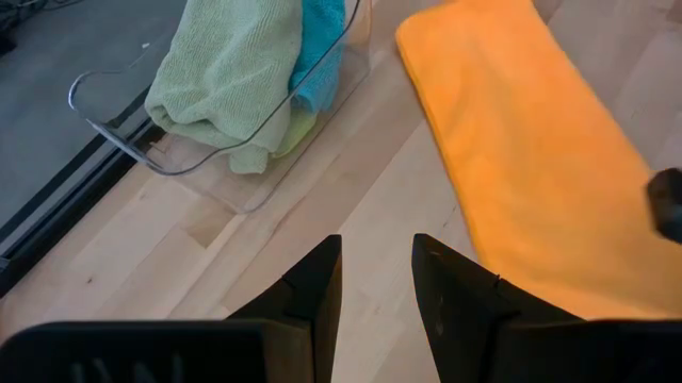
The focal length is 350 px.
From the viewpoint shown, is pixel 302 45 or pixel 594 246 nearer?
pixel 594 246

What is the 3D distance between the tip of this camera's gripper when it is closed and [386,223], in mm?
199

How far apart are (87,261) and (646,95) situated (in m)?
0.561

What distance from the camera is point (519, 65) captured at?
352mm

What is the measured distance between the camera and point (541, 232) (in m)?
0.281

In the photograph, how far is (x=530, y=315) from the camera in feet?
0.197

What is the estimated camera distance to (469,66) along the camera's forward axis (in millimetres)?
362

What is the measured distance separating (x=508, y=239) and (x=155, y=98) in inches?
13.39

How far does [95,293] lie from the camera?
0.327m

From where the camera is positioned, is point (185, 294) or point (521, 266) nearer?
point (521, 266)

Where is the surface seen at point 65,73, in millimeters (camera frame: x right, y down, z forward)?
(-1562, -679, 1914)

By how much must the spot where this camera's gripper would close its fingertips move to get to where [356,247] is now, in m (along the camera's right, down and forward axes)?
(0.001, 0.027, 0.192)

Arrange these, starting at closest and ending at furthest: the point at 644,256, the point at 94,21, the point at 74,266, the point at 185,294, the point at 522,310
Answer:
1. the point at 522,310
2. the point at 644,256
3. the point at 185,294
4. the point at 74,266
5. the point at 94,21

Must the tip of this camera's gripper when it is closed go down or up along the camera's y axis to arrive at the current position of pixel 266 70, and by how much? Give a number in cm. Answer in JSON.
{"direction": "up", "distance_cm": 12.6}

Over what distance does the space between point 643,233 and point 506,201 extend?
0.330ft

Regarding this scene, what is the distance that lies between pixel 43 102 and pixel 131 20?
0.670 m

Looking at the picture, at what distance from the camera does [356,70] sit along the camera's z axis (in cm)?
38.6

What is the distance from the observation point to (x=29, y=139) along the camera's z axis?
1.740 meters

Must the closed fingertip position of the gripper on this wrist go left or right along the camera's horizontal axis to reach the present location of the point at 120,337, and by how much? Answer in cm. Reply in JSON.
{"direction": "left", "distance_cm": 3.3}

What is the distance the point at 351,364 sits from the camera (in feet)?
0.867

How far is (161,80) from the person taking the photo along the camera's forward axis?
32.3 cm

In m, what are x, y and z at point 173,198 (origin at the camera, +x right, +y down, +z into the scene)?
(-0.177, 0.004, 0.357)

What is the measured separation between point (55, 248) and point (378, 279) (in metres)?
0.336

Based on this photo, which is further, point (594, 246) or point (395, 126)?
point (395, 126)

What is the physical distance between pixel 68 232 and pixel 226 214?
7.00 inches

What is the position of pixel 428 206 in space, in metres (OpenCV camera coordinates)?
(0.075, 0.011, 0.306)

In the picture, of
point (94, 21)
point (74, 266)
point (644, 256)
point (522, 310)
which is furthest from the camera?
point (94, 21)
